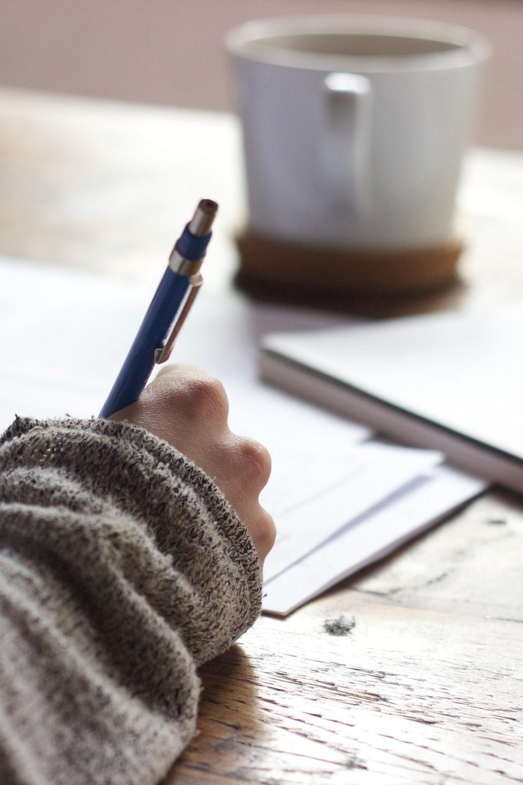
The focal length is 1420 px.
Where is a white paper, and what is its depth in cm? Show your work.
Location: (371, 537)
Edges: (263, 606), (469, 476)
Size in the image = √((469 - 263)² + (606 - 476)²) = 244 px
Real size ≈ 7.3 cm
Depth = focal length × real size / size in the image = 1420 × 7.3 / 244 = 42.5 cm
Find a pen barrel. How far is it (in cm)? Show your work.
Location: (147, 342)
Edges: (109, 416), (178, 275)
Size in the image = √((178 - 109)² + (416 - 275)²) = 157 px
Real size ≈ 4.1 cm
Depth = focal length × real size / size in the image = 1420 × 4.1 / 157 = 37.1 cm
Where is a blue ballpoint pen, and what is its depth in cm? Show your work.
Location: (165, 310)
Edges: (113, 414), (215, 202)
Size in the image = √((215 - 113)² + (414 - 202)²) = 235 px
Real size ≈ 6.1 cm
Depth = focal length × real size / size in the image = 1420 × 6.1 / 235 = 36.9 cm
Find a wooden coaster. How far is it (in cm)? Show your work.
Location: (341, 271)
Edges: (238, 270), (455, 273)
Size in the image = √((455 - 238)² + (273 - 270)²) = 217 px
Real size ≈ 9.6 cm
Depth = focal length × real size / size in the image = 1420 × 9.6 / 217 = 62.8 cm
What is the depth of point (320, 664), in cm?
37.0
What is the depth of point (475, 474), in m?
0.468
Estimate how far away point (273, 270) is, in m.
0.640
